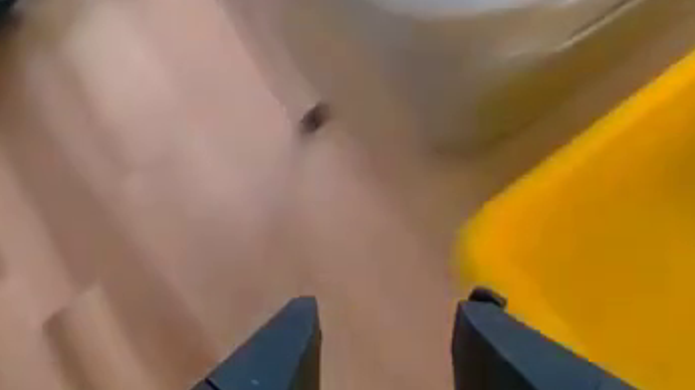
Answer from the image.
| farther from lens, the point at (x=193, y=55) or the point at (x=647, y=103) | the point at (x=193, y=55) |
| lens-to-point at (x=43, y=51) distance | 456 mm |
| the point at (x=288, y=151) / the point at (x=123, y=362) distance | 161 mm |
